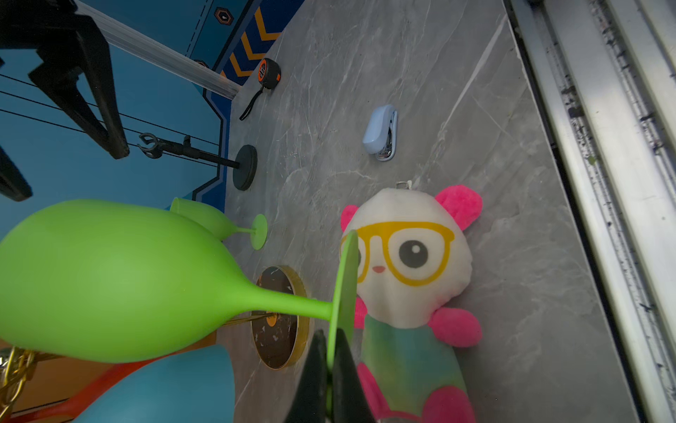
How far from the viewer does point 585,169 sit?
17.6 centimetres

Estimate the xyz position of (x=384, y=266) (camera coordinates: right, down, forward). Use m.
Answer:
(0.045, 0.046, 0.197)

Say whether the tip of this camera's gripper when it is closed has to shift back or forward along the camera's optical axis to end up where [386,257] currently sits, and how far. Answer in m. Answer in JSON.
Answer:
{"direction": "forward", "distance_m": 0.102}

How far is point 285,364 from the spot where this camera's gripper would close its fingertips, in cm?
32.9

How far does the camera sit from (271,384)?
0.414m

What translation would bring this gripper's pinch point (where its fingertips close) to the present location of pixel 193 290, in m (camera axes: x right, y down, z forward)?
(-0.063, -0.014, 0.018)

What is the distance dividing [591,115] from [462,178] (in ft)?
0.309

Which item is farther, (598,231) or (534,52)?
(534,52)

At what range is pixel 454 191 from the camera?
0.679ft

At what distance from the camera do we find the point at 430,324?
19.0cm

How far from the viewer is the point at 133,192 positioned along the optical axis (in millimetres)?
601

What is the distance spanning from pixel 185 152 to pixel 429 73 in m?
0.498

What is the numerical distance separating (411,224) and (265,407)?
42.8 centimetres

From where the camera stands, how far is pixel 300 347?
361 mm

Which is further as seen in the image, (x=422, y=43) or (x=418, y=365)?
(x=422, y=43)

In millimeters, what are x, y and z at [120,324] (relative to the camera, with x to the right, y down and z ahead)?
(-91, 48, 104)

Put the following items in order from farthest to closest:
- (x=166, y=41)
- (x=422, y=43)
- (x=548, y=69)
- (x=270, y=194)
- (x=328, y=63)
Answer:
(x=166, y=41) → (x=270, y=194) → (x=328, y=63) → (x=422, y=43) → (x=548, y=69)

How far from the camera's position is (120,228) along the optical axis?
114 mm

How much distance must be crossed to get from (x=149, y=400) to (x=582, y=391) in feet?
1.034

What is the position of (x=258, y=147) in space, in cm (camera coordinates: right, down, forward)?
(-17.7, -14.0, 59.0)

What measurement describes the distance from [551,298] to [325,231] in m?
0.261

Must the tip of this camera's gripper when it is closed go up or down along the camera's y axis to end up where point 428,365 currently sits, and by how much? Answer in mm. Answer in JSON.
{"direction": "down", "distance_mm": 64}

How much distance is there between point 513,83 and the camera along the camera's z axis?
8.48 inches

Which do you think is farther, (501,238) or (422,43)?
(422,43)

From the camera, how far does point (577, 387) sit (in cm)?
16.3

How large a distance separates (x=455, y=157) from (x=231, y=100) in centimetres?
83.6

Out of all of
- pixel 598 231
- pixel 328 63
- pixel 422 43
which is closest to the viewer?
pixel 598 231
